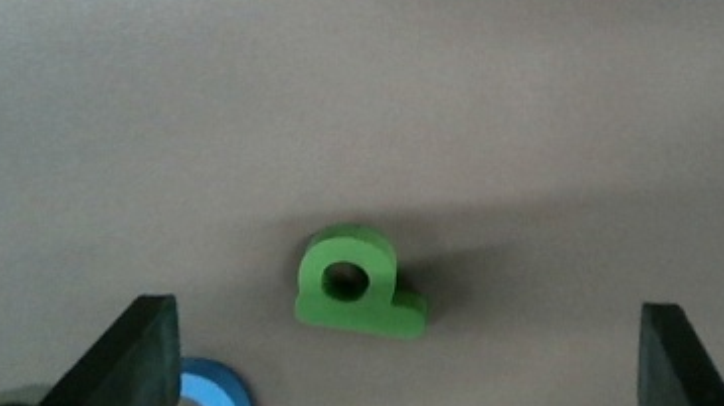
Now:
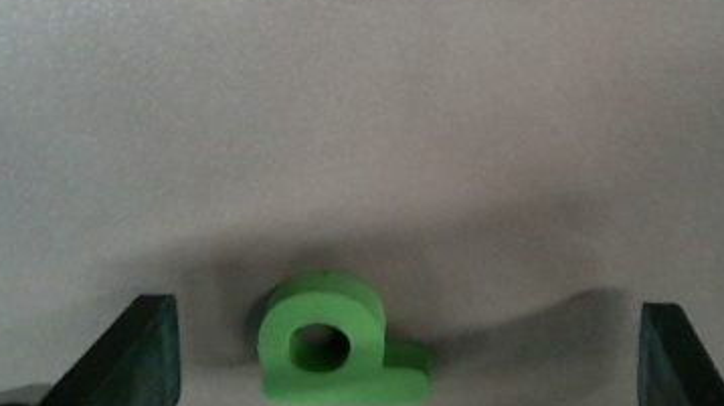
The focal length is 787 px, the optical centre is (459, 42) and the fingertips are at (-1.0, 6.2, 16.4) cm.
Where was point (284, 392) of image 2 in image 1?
[312, 313]
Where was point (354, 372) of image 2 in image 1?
[368, 305]
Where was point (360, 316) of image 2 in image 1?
[380, 261]
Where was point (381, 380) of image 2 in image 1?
[387, 315]
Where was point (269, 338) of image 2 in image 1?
[308, 268]
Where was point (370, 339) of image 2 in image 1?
[384, 280]
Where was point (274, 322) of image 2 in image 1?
[313, 256]
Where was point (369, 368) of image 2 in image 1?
[380, 303]
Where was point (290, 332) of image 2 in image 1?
[324, 265]
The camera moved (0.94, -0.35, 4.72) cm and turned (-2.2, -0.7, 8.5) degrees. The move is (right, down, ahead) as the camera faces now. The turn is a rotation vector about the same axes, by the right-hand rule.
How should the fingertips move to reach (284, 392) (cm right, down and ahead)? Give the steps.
In image 1: (312, 313)
Lens distortion: small
With the camera's turn undone = (312, 313) rotated by (2.2, 0.7, -8.5) degrees = (363, 297)
Parallax in y = 297 - 392 = -95 px
Pixels from centre = 297 - 42 = 255 px
Depth = (focal length * move down - pixels from centre * move ahead) / parallax = (787 * (-0.35) - 255 * 4.72) / (-95) = (-275.45 - 1203.6) / (-95) = -1479.05 / (-95) = 15.6 cm
Right of the camera = (x - centre x) * depth / focal length = (284 - 459) * 15.6 / 787 = -3.5 cm
Down from the camera = (y - centre y) * depth / focal length = (392 - 42) * 15.6 / 787 = 6.9 cm
Offset = (right, down, depth) - fingertips = (-3.5, 6.9, 15.6) - (-1.0, 6.2, 16.4) = (-2.5, 0.7, -0.8) cm
Between the fingers? maybe
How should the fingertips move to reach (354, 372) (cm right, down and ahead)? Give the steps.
In image 1: (368, 305)
Lens distortion: small
With the camera's turn undone = (368, 305) rotated by (2.2, 0.7, -8.5) degrees = (416, 281)
Parallax in y = 281 - 372 = -91 px
Pixels from centre = 281 - 42 = 239 px
Depth = (focal length * move down - pixels from centre * move ahead) / parallax = (787 * (-0.35) - 239 * 4.72) / (-91) = (-275.45 - 1128.08) / (-91) = -1403.53 / (-91) = 15.4 cm
Right of the camera = (x - centre x) * depth / focal length = (354 - 459) * 15.4 / 787 = -2.1 cm
Down from the camera = (y - centre y) * depth / focal length = (372 - 42) * 15.4 / 787 = 6.5 cm
Offset = (right, down, depth) - fingertips = (-2.1, 6.5, 15.4) - (-1.0, 6.2, 16.4) = (-1.1, 0.3, -1.0) cm
Between the fingers? yes
